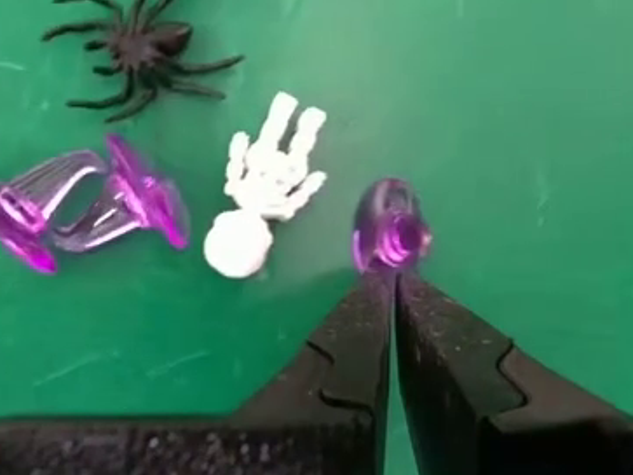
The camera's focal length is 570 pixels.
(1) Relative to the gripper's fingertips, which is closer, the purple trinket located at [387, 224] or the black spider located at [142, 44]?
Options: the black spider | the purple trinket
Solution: the purple trinket
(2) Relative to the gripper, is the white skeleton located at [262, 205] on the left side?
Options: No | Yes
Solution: Yes
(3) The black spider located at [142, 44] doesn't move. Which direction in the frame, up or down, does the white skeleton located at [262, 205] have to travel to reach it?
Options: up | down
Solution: up
